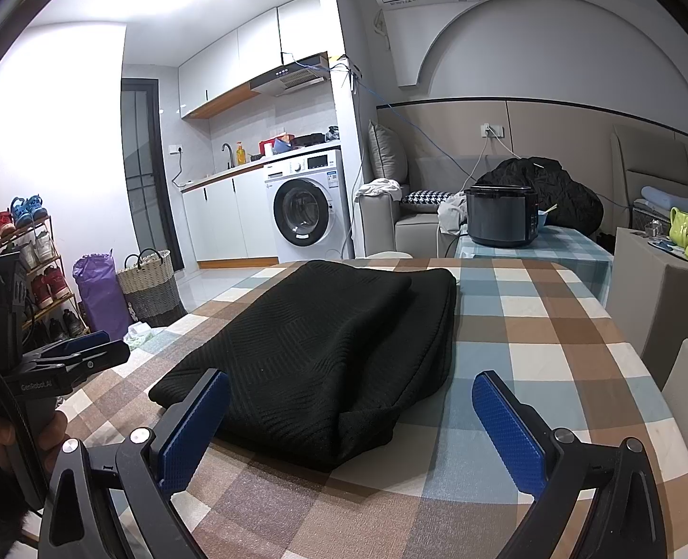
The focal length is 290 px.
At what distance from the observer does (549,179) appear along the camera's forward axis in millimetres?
1386

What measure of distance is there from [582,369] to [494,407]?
263 mm

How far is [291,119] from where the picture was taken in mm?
2738

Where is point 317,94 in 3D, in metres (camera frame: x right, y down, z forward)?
(-0.282, -1.903, 2.546)

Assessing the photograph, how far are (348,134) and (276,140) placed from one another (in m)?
0.774

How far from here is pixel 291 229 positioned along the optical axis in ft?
7.719

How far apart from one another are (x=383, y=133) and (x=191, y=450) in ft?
7.462

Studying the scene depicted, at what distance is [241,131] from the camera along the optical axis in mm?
2989

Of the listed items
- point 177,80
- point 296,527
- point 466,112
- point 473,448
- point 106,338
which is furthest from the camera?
point 177,80

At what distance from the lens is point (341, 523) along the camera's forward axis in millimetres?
147

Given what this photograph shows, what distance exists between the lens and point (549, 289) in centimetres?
42.4

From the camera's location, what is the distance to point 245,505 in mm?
163

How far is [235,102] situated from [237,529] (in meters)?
3.727

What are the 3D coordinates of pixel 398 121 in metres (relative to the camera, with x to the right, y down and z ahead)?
(0.492, -1.467, 2.379)

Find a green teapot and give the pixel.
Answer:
[685, 232]

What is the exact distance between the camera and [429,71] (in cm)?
211.2

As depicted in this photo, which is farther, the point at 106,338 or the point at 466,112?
the point at 466,112

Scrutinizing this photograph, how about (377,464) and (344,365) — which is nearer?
(377,464)
